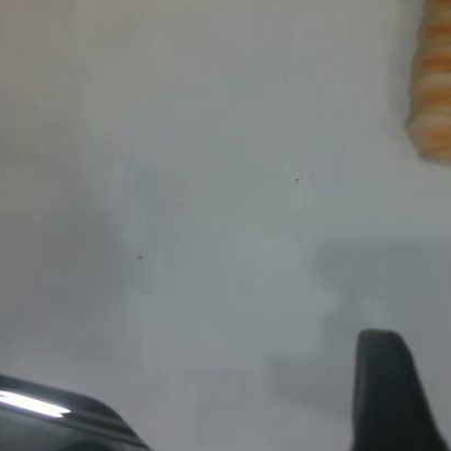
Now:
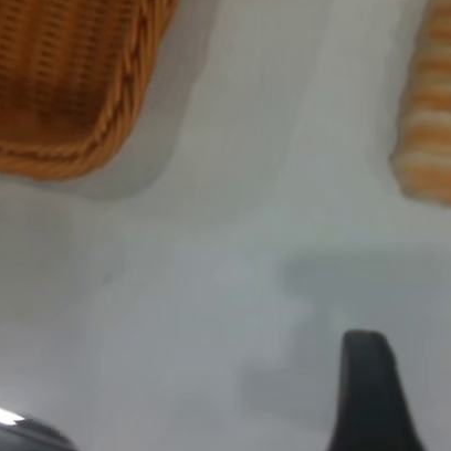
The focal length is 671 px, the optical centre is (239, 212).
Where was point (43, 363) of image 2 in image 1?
[84, 353]
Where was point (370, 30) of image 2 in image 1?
[376, 1]
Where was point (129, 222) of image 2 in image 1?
[156, 210]
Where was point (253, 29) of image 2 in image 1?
[261, 11]
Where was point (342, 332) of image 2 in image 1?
[372, 300]
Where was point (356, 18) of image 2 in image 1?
out of view
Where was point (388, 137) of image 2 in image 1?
[403, 105]
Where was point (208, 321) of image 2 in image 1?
[240, 300]
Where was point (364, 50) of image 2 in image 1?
[371, 21]
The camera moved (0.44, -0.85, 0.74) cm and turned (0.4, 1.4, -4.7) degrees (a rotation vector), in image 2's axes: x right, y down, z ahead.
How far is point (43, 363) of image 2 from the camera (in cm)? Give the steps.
Same point in image 1: (84, 353)
Lens distortion: small
With the camera's turn undone = (84, 353) rotated by (-0.4, -1.4, 4.7) degrees = (55, 345)
Shift in y = 345 - 363 = -18 px
Pixels from centre = 345 - 212 = 133 px
Depth = (focal length * move down - pixels from centre * move ahead) / shift = (671 * (-0.85) - 133 * 0.74) / (-18) = (-570.35 - 98.42) / (-18) = -668.77 / (-18) = 37.2 cm
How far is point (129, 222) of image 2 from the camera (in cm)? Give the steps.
Same point in image 1: (156, 210)
Lens distortion: small
With the camera's turn undone = (156, 210) rotated by (-0.4, -1.4, 4.7) degrees = (140, 207)
Shift in y = 207 - 222 = -15 px
Pixels from centre = 207 - 212 = -5 px
Depth = (focal length * move down - pixels from centre * move ahead) / shift = (671 * (-0.85) - (-5) * 0.74) / (-15) = (-570.35 - (-3.7)) / (-15) = -566.65 / (-15) = 37.8 cm
